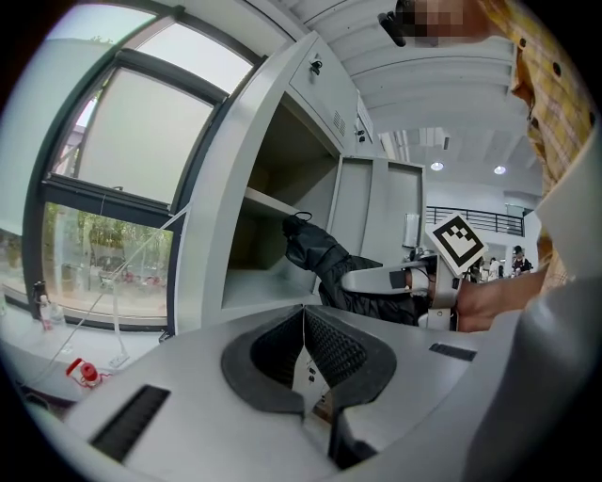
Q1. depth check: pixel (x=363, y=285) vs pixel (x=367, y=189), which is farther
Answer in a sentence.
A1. Depth comparison of pixel (x=363, y=285) and pixel (x=367, y=189): the farther is pixel (x=367, y=189).

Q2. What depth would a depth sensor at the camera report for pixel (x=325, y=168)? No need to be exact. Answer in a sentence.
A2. The camera sees pixel (x=325, y=168) at a depth of 45 centimetres.

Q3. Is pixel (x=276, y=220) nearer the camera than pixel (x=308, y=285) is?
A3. No

